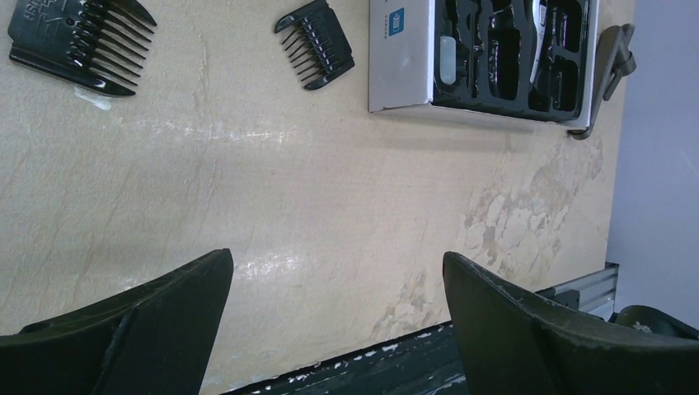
Is it at most 0.25 metres in a straight line from the gripper's fingertips to the black comb attachment near (316, 45)?
Answer:
Yes.
From the camera's view, does the gripper sit left or right of the black moulded tray near (489, 24)?
Answer:
Left.
Would the gripper's fingertips be past the black moulded tray near (489, 24) after a 0.16 metres push forward?
Answer:
No.
